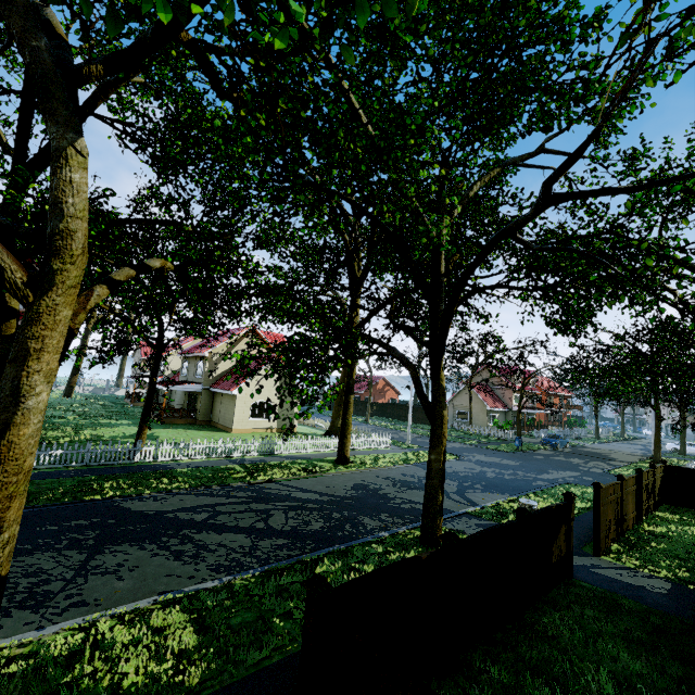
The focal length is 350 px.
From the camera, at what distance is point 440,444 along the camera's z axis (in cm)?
1124

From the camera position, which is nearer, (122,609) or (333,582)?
(122,609)

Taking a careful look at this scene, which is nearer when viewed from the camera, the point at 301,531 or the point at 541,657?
the point at 541,657

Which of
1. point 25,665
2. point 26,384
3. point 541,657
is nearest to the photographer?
point 26,384

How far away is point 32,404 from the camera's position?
440cm

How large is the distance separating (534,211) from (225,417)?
27535mm

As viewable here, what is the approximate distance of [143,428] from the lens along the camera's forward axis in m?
18.4

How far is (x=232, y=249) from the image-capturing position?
12.0 metres

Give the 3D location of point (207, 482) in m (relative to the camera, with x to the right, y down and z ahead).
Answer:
(-6.13, 5.94, 15.27)

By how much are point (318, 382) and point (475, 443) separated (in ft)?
98.7

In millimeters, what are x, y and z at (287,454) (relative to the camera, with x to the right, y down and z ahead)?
(-3826, 6791, 22062)

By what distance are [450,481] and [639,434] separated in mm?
77494

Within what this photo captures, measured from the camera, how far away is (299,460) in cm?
2064

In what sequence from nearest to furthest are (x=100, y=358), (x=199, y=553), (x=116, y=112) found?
(x=199, y=553), (x=116, y=112), (x=100, y=358)

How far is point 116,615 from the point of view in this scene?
22.0 ft

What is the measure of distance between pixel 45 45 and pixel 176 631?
9308mm

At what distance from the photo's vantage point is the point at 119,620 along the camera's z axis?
21.6 feet

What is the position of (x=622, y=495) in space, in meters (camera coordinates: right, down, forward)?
(10.19, 5.49, 12.86)

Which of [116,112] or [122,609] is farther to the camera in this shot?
[116,112]

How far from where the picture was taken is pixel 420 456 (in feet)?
84.4

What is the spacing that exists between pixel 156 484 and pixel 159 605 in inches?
326

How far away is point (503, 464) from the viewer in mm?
25969

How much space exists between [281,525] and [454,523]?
6.39 m
